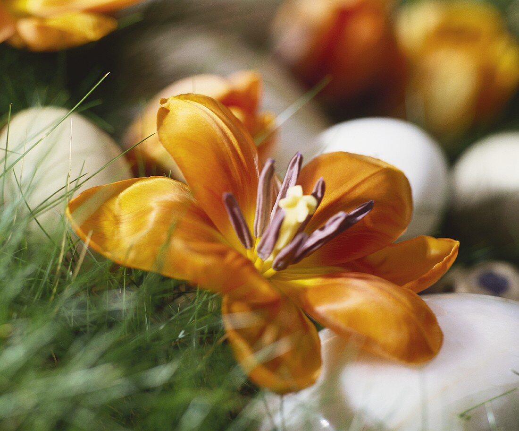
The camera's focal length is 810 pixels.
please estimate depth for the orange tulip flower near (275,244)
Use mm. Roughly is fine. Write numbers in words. Two hundred eleven millimetres
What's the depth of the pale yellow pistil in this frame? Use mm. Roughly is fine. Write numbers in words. Two hundred ten millimetres
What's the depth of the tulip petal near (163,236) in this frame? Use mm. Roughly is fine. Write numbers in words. One hundred ninety-five millimetres
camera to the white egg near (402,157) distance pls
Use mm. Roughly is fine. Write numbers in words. Two hundred ninety-five millimetres
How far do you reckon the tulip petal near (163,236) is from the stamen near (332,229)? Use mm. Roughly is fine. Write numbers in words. Forty-six millimetres
